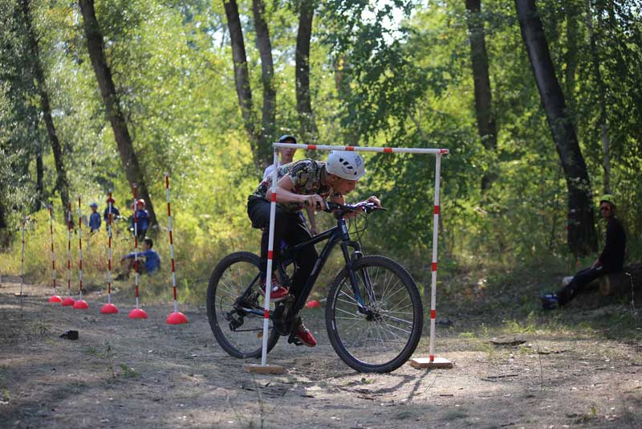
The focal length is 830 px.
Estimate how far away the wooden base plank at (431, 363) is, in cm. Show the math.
Endpoints: (409, 363), (453, 363)
Real size ≈ 37.6 cm
Apparent size = 453 - 409 = 44 px
Depth = focal length · real size / apparent size = 830 · 37.6 / 44 = 709.3 cm
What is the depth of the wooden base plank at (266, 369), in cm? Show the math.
Endpoints: (244, 368), (285, 370)
Real size ≈ 34.9 cm
Apparent size = √((285 - 244)² + (370 - 368)²) = 41 px
Depth = focal length · real size / apparent size = 830 · 34.9 / 41 = 706.5 cm
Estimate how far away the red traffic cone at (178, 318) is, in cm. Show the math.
Endpoints: (166, 320), (188, 319)
Real size ≈ 28.7 cm
Apparent size = √((188 - 166)² + (320 - 319)²) = 22 px
Depth = focal length · real size / apparent size = 830 · 28.7 / 22 = 1082.8 cm
